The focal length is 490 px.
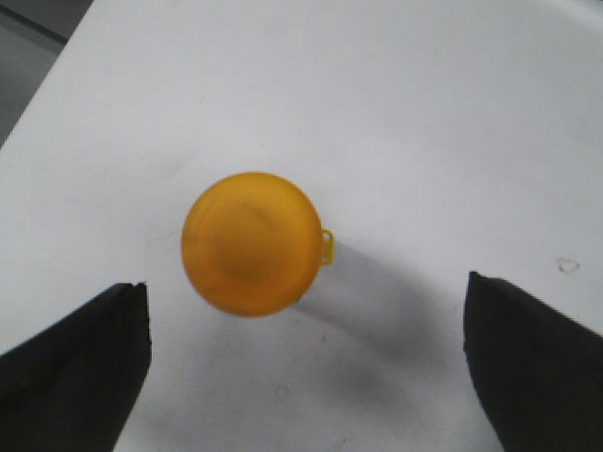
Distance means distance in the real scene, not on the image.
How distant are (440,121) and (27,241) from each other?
7.06 inches

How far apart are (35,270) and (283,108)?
0.121m

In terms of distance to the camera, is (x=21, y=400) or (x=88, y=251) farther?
(x=88, y=251)

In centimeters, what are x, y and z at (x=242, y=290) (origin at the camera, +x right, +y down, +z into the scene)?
(-1.6, 1.7, 13.0)

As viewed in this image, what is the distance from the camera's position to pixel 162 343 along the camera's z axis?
7.89 inches

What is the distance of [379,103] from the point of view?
213 mm

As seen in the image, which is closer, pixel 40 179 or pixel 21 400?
pixel 21 400

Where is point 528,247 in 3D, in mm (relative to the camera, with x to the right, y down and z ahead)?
(95, 9, 207)

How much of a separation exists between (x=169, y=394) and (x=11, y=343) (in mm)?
65

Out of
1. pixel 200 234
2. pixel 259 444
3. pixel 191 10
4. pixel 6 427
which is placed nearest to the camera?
pixel 6 427

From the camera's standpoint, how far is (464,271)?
0.675 feet

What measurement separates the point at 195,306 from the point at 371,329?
0.236 feet

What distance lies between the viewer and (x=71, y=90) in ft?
0.694

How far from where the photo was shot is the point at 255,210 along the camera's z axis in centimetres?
13.2

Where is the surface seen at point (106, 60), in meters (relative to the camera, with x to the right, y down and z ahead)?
(-0.085, -0.072, 0.213)

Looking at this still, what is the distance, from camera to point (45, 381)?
74mm

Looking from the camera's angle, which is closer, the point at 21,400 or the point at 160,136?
the point at 21,400

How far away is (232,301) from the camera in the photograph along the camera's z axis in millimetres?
130

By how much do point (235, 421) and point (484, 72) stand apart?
0.180m

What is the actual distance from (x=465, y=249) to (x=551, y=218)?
3.9 cm

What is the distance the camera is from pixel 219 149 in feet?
0.688

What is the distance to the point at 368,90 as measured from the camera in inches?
8.42

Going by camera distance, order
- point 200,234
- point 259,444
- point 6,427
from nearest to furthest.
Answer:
point 6,427, point 200,234, point 259,444
